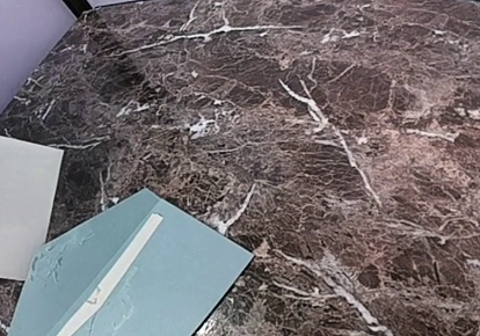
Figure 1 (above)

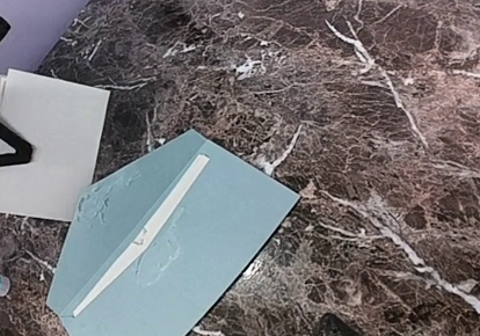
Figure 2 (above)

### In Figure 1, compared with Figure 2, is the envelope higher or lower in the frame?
lower

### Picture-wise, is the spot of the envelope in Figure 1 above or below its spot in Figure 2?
below

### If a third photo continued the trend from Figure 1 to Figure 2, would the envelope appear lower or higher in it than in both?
higher

